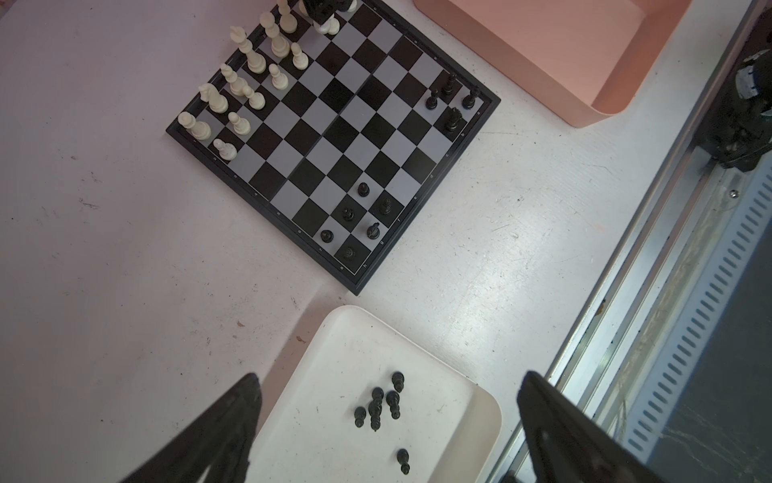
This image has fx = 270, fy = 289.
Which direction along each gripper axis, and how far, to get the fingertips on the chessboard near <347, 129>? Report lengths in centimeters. 3.9cm left, 5.5cm up, 23.8cm forward
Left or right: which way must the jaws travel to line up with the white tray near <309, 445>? left
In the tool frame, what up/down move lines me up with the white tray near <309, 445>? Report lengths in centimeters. 20.8cm down
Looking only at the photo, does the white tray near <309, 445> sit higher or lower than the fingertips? lower
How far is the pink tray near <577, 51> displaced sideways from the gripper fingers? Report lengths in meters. 0.230m right
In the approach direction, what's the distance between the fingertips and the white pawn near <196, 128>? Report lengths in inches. 8.7in
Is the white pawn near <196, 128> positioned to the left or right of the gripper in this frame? left
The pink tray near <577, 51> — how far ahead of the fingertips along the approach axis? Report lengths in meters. 0.315m
